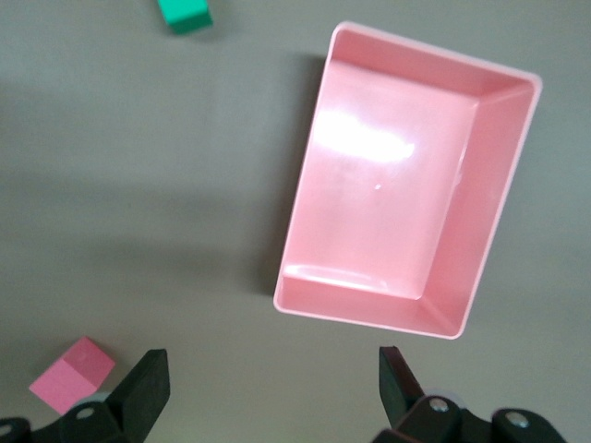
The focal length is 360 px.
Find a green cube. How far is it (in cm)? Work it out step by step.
Pixel: (186, 16)
Edge pixels: (163, 17), (211, 17)
Size in pixels = 211 - 163 = 48 px
Physical size ≈ 5.3 cm
Depth = focal length · physical size / size in pixels = 360 · 5.3 / 48 = 39.8 cm
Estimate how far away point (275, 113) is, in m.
0.467
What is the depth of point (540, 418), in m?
0.096
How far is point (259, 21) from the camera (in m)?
0.443
